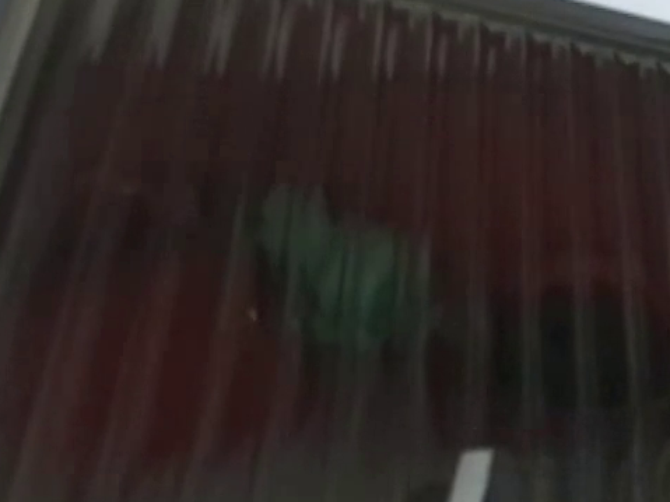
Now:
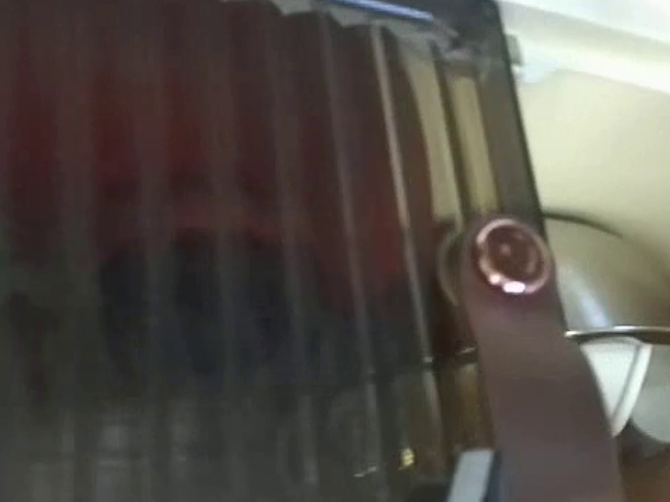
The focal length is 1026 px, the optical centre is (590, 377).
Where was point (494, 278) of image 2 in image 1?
out of view
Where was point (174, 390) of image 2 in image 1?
[584, 314]
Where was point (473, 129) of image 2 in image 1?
out of view
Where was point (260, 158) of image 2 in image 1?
[651, 170]
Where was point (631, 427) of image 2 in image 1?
out of view
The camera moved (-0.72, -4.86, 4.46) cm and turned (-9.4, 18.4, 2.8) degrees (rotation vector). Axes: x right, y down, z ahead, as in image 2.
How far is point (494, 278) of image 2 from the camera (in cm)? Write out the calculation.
Same point in image 1: out of view, so can't triangulate
Estimated depth ~ 19.0 cm
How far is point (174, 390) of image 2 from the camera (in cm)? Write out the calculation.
Same point in image 1: (584, 314)
Lens distortion: small
Without the rotation = (584, 314) rotated by (9.4, -18.4, -2.8) degrees = (229, 141)
Disparity in y = 141 - 390 = -249 px
Pixels from centre = 141 - 377 = -236 px
Depth = (focal length * move down - pixels from centre * move ahead) / disparity = (1026 * (-4.86) - (-236) * 4.46) / (-249) = (-4986.36 - (-1052.56)) / (-249) = -3933.8 / (-249) = 15.8 cm
